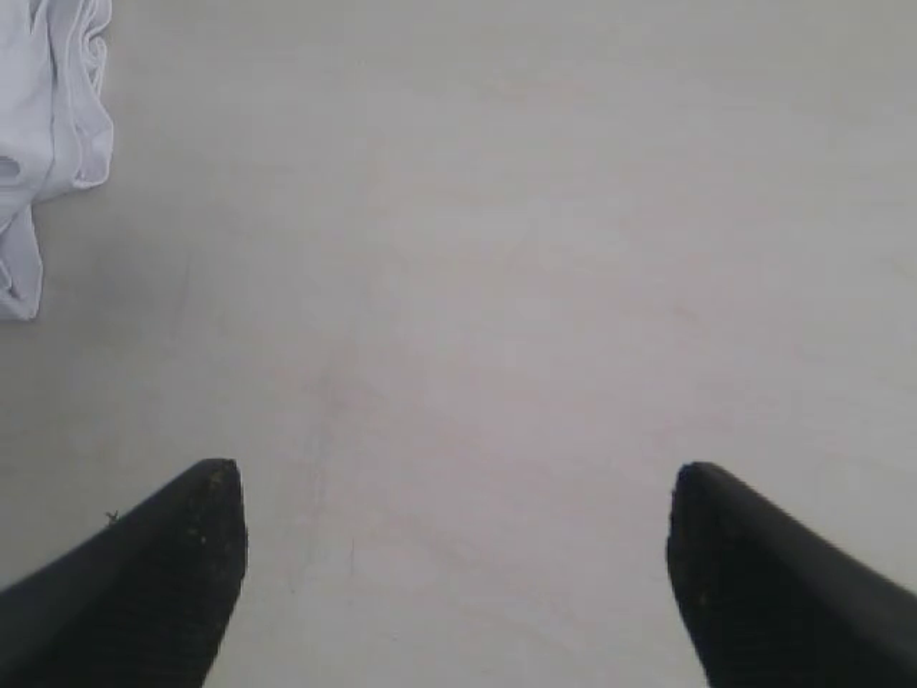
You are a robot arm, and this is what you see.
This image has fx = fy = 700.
in my own camera frame should I move up or down so I'm pointing straight at the shirt near (43, 129)
Answer:
Up
How far is the shirt near (43, 129) beyond where the jaws currently end, along the gripper axis? (in cm)
Answer:
About 27.7 centimetres
Quick one: is the shirt near (43, 129) leftward of the tool tip?
Answer:
Yep
